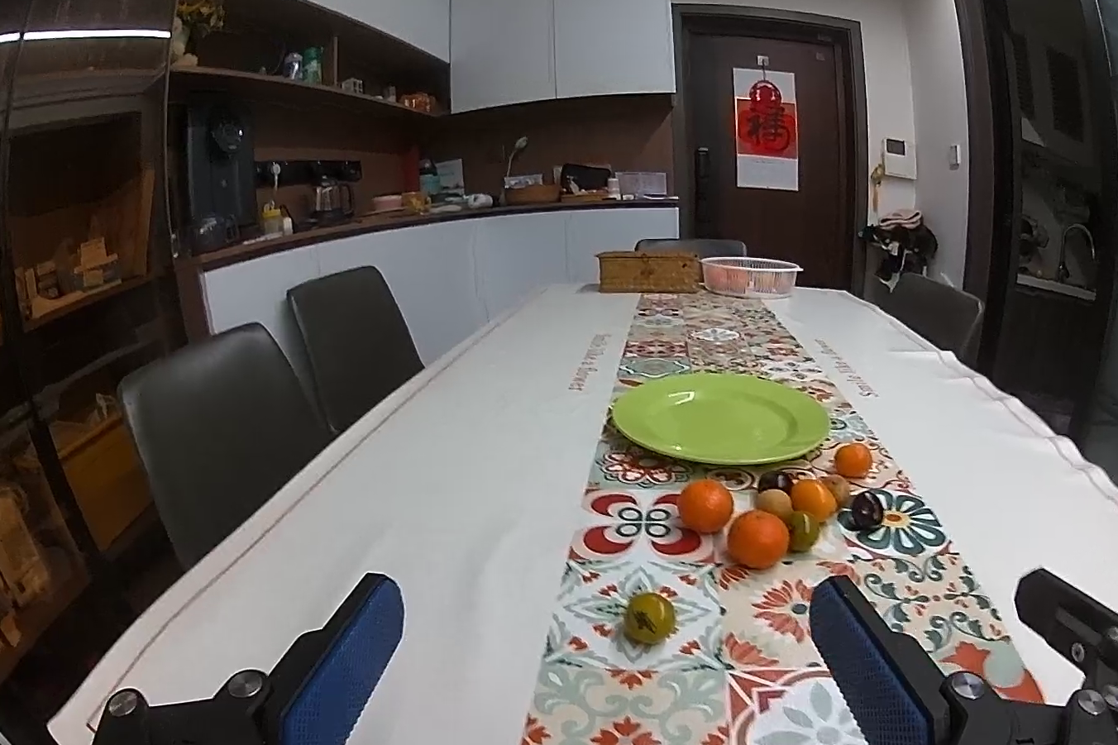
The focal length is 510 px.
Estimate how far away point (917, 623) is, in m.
0.257
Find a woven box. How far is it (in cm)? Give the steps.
Pixel: (623, 270)
Endpoints: (599, 271), (700, 271)
Size in the image = 700 - 599 = 101 px
Real size: about 25.8 cm
Distance from the camera = focal length * real size / size in the image = 510 * 25.8 / 101 = 130.3 cm
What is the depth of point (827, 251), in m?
2.451
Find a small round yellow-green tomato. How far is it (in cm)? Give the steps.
Pixel: (651, 618)
Endpoints: (623, 618), (675, 618)
Size in the image = 675 - 623 = 52 px
Real size: about 2.8 cm
Distance from the camera = focal length * real size / size in the image = 510 * 2.8 / 52 = 27.5 cm
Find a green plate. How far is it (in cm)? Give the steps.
Pixel: (728, 420)
Endpoints: (612, 415), (829, 423)
Size in the image = sqrt((829 - 612)^2 + (423 - 415)^2) = 217 px
Real size: about 22.1 cm
Distance from the camera = focal length * real size / size in the image = 510 * 22.1 / 217 = 51.9 cm
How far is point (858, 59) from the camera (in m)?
1.814
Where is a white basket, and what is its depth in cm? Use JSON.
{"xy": [752, 278], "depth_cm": 119.1}
